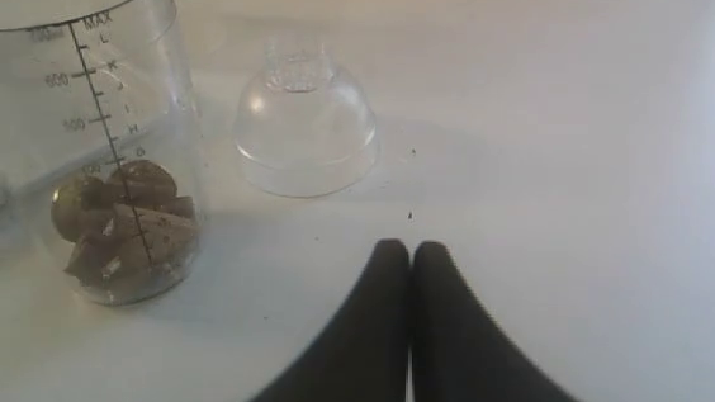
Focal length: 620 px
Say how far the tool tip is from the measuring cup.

17.0 cm

